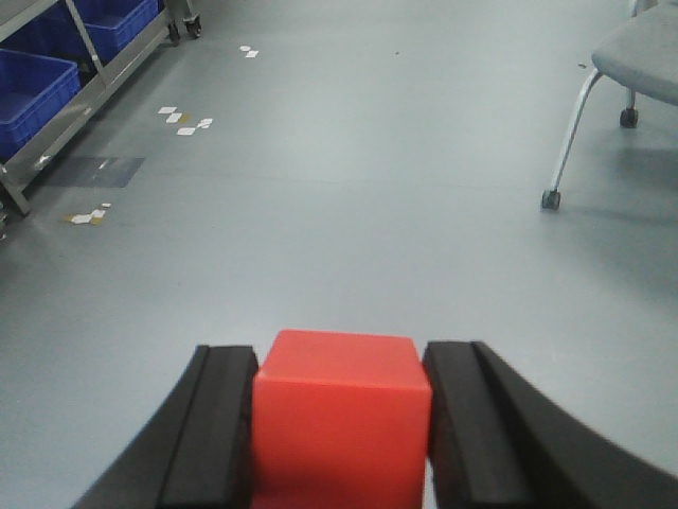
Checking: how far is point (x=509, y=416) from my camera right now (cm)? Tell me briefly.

Around 9 centimeters.

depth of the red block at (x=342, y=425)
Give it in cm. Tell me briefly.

10 centimeters from the camera.

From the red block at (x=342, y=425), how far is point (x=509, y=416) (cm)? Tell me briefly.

Roughly 3 centimeters.

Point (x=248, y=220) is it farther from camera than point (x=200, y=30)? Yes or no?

No.

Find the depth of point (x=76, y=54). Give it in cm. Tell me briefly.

Looks like 213 centimeters.

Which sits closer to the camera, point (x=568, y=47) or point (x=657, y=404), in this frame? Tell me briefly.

Point (x=657, y=404), by the look of it.

